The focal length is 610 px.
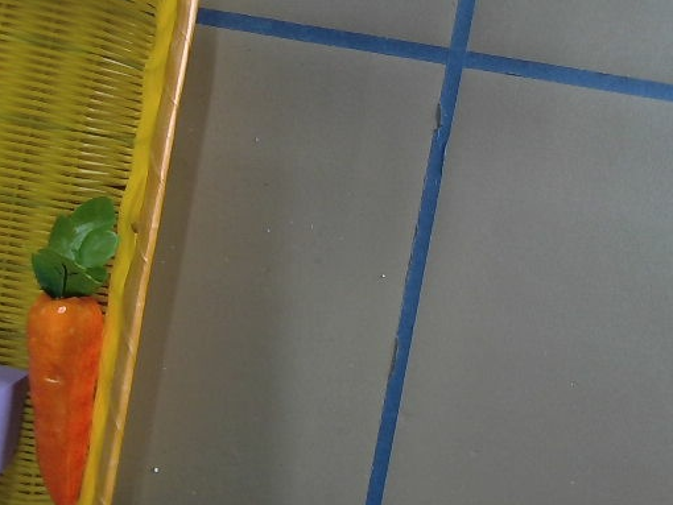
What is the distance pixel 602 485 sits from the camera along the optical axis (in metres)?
0.389

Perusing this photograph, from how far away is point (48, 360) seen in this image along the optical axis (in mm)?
349

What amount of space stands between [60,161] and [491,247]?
0.271 metres

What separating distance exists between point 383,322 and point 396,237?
0.054m

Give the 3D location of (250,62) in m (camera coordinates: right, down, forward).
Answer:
(-0.053, -0.116, 0.369)

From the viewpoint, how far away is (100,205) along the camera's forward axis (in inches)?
14.45

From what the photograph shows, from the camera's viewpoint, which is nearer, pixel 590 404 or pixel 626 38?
pixel 626 38

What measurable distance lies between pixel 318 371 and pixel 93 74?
0.229 metres

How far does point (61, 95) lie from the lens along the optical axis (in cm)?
36.9

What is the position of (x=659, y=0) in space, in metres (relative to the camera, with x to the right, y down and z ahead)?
(0.192, -0.150, 0.357)

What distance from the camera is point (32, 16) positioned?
36.4 centimetres

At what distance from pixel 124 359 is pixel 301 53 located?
20.4 centimetres

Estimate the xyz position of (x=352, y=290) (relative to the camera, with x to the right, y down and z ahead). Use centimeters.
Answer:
(1.0, 2.4, 38.2)

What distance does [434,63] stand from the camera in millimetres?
366

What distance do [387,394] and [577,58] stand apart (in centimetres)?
23.7

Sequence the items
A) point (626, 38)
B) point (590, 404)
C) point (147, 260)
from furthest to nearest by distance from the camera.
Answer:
point (590, 404) > point (626, 38) > point (147, 260)

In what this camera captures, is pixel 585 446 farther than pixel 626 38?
Yes

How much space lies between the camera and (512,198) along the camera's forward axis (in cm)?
37.3

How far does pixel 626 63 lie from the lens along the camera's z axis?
1.188ft

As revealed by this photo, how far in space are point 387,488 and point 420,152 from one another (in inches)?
8.41

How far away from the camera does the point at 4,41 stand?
36.6 centimetres

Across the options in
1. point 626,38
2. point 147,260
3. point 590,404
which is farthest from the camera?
point 590,404
